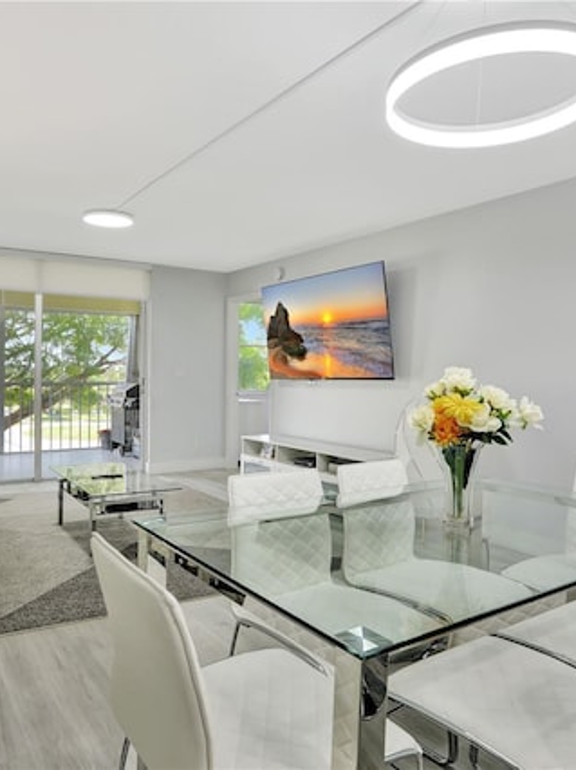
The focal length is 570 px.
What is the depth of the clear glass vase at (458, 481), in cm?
199.4
